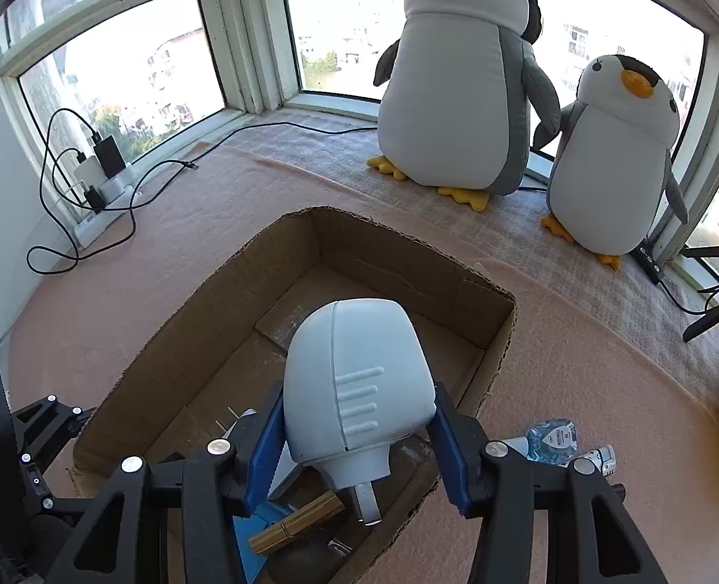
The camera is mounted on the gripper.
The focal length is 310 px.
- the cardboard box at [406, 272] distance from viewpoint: 20.7 cm
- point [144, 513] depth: 4.4 cm
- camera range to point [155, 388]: 16.5 cm
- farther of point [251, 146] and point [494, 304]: point [251, 146]
